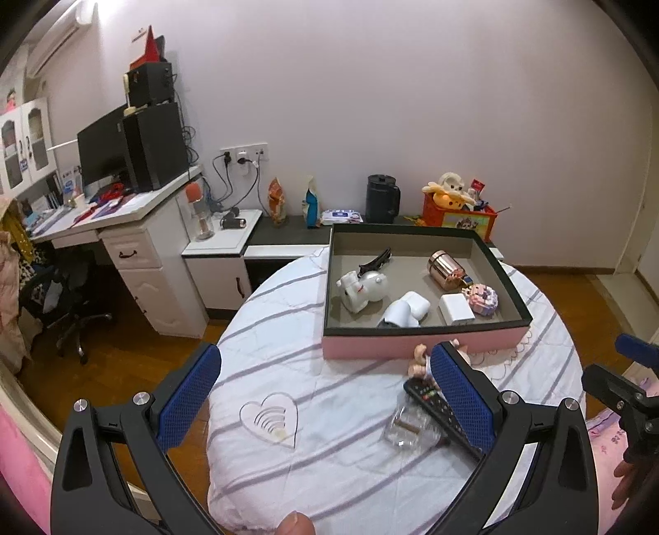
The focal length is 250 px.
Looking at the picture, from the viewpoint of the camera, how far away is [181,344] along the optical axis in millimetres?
1136

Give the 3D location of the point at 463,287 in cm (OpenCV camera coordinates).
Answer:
(23.1, 2.8, 37.2)

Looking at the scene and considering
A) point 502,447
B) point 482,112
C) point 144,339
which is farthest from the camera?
point 144,339

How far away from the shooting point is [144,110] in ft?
2.174

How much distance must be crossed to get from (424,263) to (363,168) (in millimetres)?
843

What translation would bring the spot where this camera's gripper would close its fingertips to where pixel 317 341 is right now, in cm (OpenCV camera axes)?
(-0.7, 5.6, 18.7)

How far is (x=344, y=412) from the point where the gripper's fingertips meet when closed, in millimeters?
162

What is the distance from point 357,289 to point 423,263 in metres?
0.177

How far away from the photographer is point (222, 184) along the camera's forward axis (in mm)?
1188

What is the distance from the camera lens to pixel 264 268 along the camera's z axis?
1.079 metres

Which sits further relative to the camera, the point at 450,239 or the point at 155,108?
the point at 155,108

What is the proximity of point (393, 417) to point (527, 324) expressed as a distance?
21.4cm

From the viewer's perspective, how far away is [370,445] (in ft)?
0.681

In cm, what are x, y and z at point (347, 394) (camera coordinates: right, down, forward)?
(2.7, 13.8, 25.8)

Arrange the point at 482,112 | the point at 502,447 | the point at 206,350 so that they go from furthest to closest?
the point at 482,112 → the point at 206,350 → the point at 502,447

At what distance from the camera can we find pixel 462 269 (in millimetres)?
357

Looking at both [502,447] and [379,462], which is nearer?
[502,447]

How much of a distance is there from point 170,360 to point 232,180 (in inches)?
38.29

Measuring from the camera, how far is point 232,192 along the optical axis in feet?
3.996

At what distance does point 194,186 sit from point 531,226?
193.0 centimetres

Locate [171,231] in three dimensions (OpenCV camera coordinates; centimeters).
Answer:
(-63.9, -16.4, 92.8)

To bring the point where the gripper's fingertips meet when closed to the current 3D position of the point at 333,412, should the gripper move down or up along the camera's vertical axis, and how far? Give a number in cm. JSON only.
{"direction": "down", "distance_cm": 11.6}

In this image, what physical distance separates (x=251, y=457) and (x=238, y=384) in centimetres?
9.2

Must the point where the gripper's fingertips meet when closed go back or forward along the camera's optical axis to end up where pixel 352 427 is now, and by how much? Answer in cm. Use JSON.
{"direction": "forward", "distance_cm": 9.5}

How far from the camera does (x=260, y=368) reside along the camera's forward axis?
28.5cm

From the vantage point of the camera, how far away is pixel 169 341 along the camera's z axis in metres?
1.147

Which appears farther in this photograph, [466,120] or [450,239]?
[466,120]
